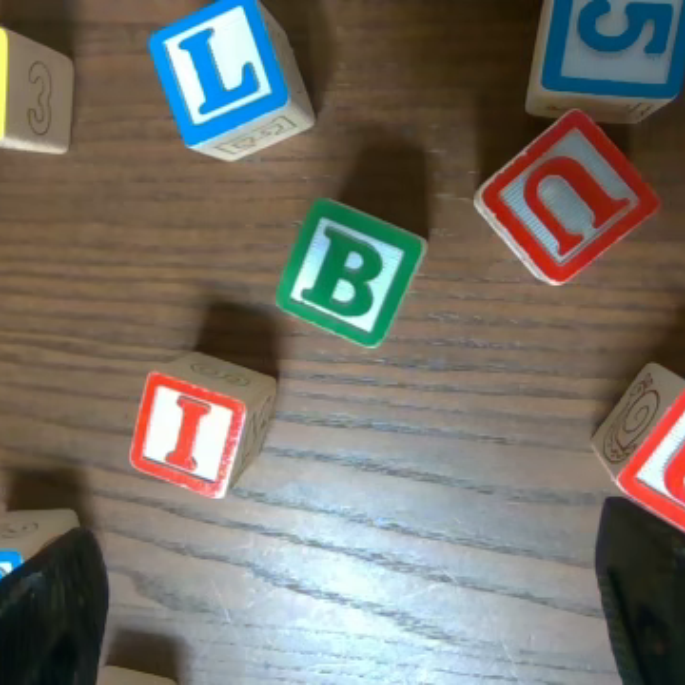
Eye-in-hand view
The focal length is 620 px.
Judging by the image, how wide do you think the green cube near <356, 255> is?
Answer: Just about 3.0 cm.
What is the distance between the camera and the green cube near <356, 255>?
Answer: Roughly 15.3 cm from the viewpoint.
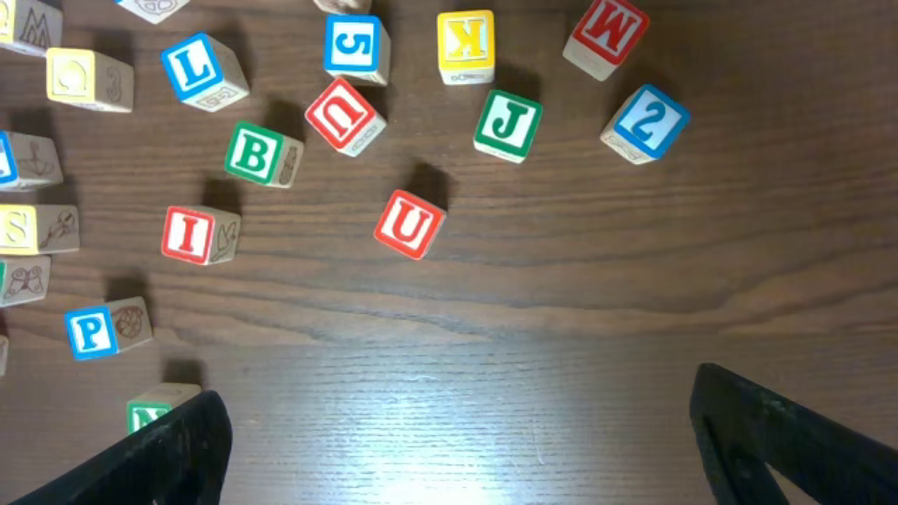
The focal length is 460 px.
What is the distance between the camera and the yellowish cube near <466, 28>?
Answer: Roughly 24.1 cm from the viewpoint.
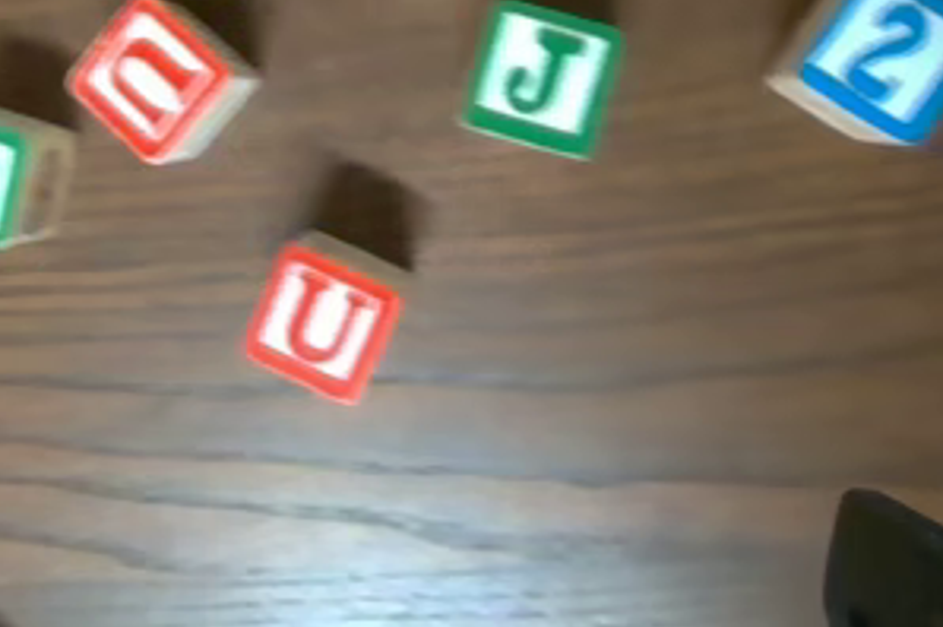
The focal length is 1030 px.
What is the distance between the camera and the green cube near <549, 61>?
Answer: Roughly 23.0 cm from the viewpoint.
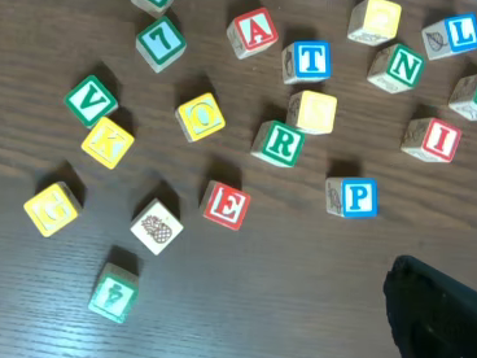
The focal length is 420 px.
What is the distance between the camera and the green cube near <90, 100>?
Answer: Roughly 32.2 cm from the viewpoint.
